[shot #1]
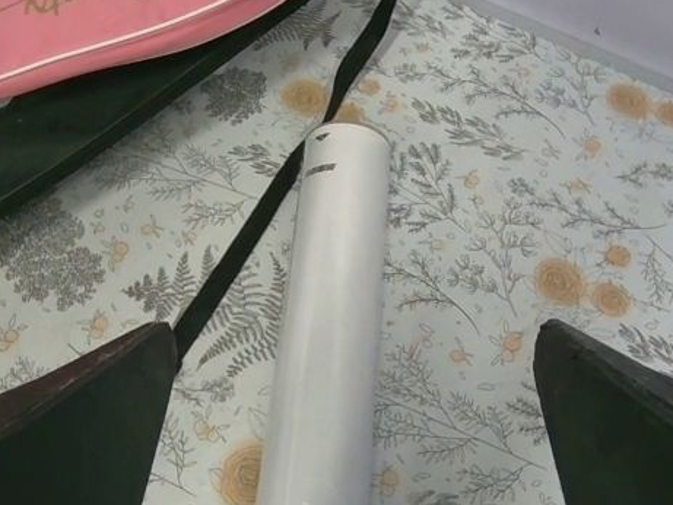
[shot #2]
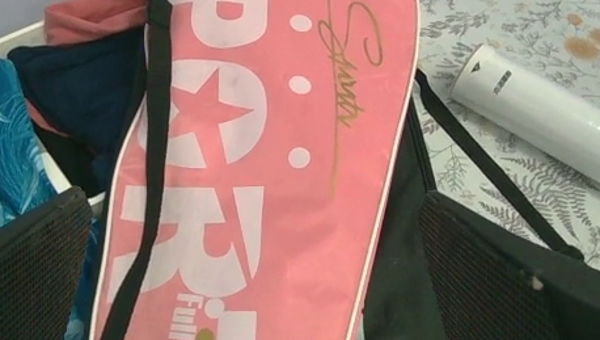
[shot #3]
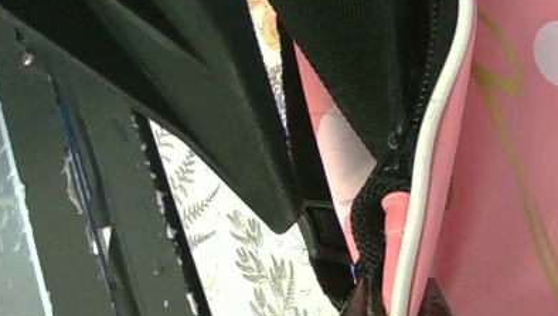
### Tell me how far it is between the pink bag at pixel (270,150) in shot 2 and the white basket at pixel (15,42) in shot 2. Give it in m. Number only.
0.281

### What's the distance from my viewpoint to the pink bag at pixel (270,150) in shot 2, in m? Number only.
0.412

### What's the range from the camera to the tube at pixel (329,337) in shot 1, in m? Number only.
0.398

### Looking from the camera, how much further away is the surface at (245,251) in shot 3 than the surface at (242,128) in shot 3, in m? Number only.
0.244

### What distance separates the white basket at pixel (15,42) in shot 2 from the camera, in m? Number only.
0.502

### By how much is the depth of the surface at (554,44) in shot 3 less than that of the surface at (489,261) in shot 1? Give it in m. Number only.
0.317

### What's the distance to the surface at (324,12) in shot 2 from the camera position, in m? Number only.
0.476

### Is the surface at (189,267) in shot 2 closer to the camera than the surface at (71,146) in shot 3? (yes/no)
yes

